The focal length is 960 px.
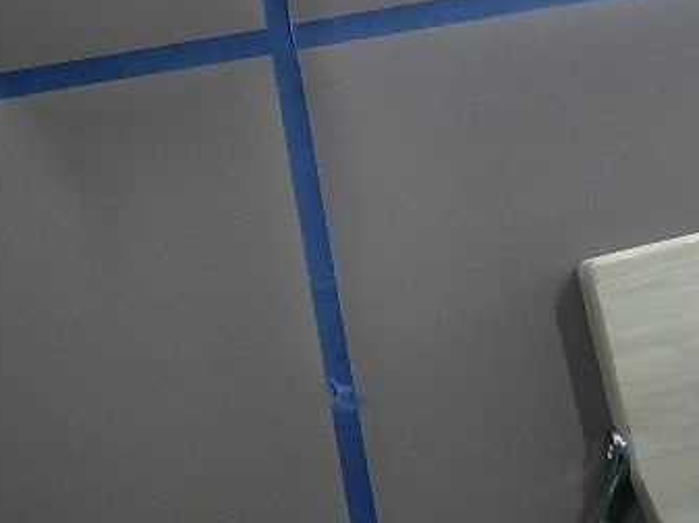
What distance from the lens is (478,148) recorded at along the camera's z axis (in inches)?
14.15

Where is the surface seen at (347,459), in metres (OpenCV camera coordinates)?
(-0.001, 0.073, 0.357)

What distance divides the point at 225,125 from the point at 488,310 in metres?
0.12

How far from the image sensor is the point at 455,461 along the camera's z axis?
14.05 inches

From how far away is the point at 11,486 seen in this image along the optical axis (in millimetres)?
355

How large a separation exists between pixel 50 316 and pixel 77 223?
0.04m

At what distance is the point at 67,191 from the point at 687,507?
0.25m

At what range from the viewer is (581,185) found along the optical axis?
1.179 ft

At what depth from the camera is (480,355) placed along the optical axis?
0.36 metres

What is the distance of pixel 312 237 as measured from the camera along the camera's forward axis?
0.36 metres

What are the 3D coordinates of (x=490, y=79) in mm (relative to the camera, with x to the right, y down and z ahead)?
(53, -68, 360)

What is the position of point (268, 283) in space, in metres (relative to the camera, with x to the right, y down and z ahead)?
(-0.030, 0.008, 0.358)

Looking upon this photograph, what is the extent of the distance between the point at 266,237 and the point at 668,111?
0.516ft

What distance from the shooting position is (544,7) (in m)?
0.36

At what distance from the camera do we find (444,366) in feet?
1.17

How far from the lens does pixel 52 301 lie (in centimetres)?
35.7

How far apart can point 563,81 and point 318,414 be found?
0.15 metres

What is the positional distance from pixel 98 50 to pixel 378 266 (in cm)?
13.1
